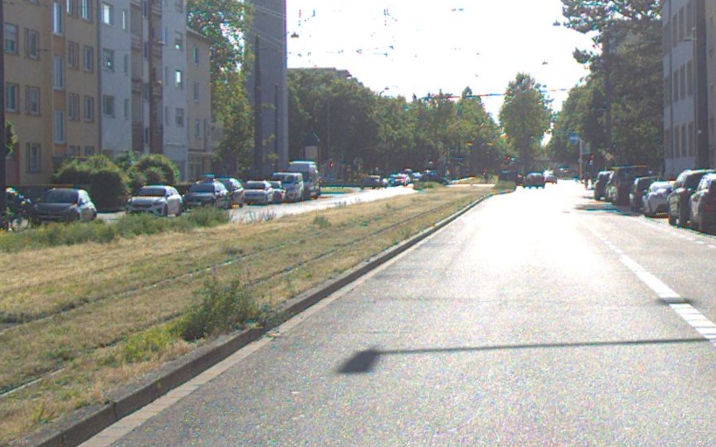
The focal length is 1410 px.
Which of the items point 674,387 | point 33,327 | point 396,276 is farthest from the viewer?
point 396,276

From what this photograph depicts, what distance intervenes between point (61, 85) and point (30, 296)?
215 ft

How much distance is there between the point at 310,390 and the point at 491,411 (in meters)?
1.55

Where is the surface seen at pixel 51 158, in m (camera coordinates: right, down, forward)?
(-16.53, -3.43, 79.71)

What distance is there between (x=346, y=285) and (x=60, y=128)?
6375 centimetres

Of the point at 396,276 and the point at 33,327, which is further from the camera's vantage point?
the point at 396,276

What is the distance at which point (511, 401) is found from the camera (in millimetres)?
9622

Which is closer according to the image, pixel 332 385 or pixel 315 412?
pixel 315 412

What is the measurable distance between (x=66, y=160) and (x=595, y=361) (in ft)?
221

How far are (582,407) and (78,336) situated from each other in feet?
19.7

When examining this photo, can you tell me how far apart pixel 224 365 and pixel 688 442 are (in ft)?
16.2

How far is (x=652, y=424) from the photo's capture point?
8.56 meters

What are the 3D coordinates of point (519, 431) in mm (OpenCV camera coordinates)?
(964, 1196, 8473)

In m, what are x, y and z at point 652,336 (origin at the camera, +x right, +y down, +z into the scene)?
(2.78, 1.03, 13.17)

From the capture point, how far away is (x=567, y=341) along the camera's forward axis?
42.1ft

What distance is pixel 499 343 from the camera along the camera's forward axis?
12913mm

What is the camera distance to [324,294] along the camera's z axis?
17.9 meters

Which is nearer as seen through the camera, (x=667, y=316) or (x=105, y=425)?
(x=105, y=425)

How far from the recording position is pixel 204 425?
899 centimetres

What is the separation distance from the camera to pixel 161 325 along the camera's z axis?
13.9m

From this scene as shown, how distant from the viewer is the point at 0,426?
852cm

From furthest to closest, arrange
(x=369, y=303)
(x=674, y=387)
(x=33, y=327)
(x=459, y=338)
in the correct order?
(x=369, y=303), (x=33, y=327), (x=459, y=338), (x=674, y=387)

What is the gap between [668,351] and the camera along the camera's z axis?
11.9m
